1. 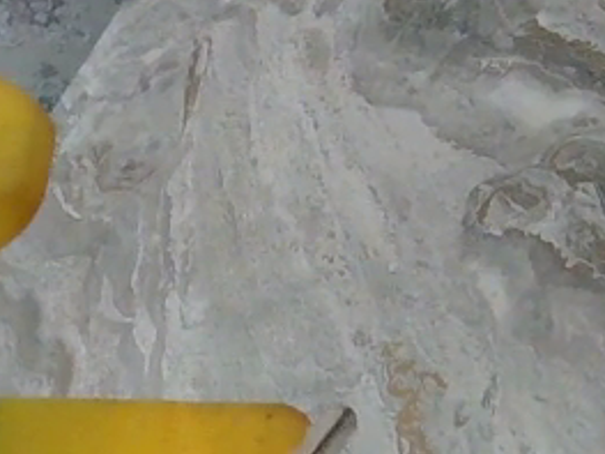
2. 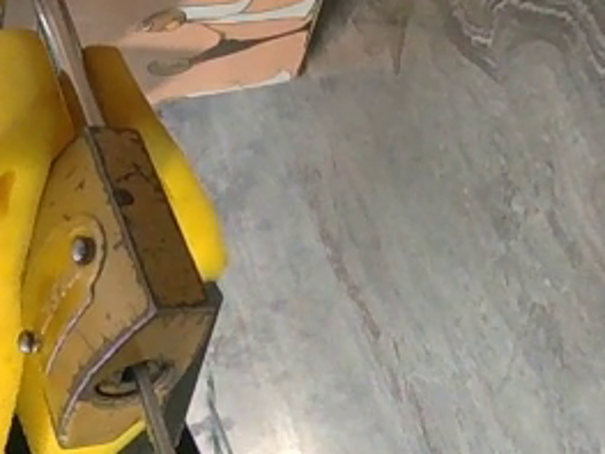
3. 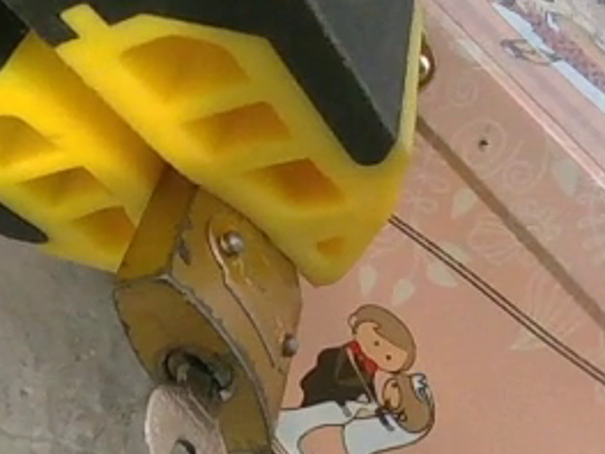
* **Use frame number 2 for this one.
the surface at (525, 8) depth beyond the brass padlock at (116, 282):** 2.9 centimeters
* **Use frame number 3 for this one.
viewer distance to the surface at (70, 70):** 9.6 centimeters
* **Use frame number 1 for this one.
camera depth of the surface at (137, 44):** 48.7 centimeters
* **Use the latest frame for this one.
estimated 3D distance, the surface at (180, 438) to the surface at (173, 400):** 0.5 centimeters
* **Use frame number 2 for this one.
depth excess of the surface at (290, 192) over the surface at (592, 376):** 15.8 centimeters
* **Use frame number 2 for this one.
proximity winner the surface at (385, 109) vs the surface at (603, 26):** the surface at (603, 26)
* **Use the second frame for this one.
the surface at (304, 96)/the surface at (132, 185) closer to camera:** the surface at (132, 185)
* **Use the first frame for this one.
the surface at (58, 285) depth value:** 43.7 centimeters
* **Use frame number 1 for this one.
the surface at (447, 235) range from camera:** 29.8 centimeters
